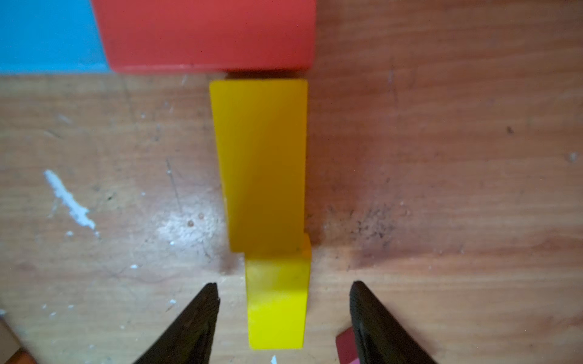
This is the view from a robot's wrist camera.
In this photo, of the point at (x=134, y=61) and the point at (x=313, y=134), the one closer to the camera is the point at (x=134, y=61).
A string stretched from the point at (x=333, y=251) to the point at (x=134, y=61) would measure 4.2 inches.
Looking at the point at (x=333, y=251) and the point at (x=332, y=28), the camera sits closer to the point at (x=332, y=28).
